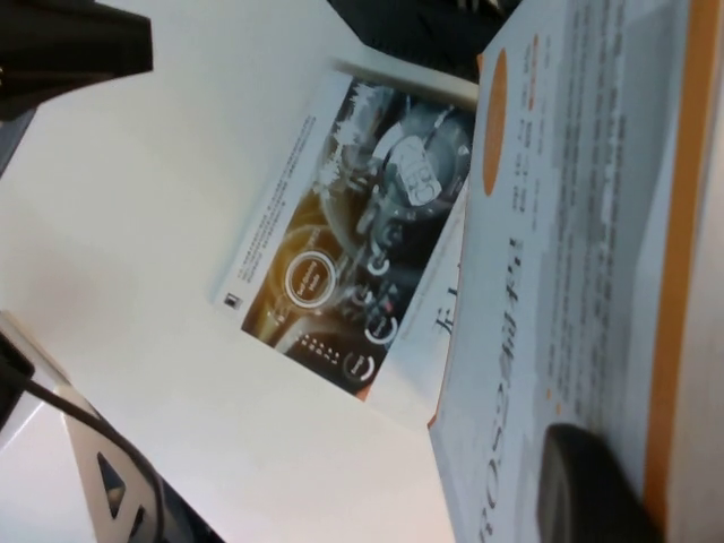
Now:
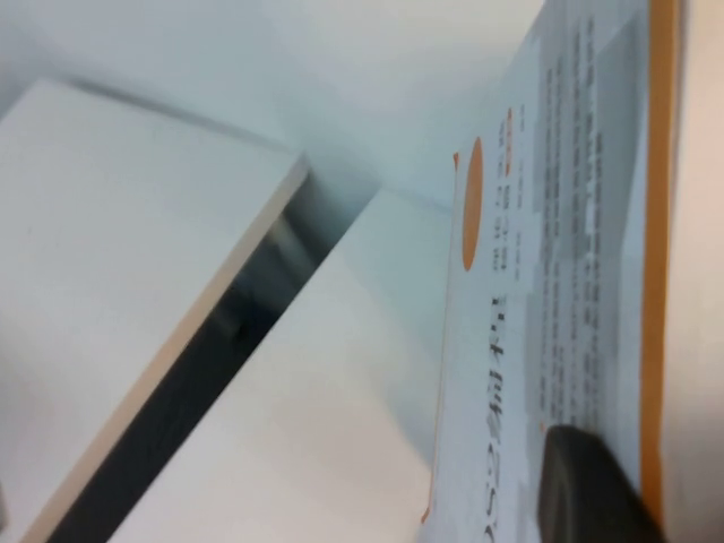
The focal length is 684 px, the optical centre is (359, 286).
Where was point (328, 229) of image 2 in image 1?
out of view
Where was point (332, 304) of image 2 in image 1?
out of view
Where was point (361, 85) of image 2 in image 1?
out of view
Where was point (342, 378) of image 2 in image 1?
out of view
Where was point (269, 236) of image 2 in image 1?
out of view
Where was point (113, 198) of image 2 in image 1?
out of view
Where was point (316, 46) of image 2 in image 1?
out of view
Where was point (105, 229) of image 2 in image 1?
out of view
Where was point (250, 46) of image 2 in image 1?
out of view
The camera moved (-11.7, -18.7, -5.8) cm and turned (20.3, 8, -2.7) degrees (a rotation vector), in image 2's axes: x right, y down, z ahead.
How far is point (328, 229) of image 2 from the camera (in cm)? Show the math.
Match in image 1: out of view, so can't triangulate
Estimated depth ≈ 98.8 cm
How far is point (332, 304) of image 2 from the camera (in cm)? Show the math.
Match in image 1: out of view, so can't triangulate
Estimated depth ≈ 75.0 cm
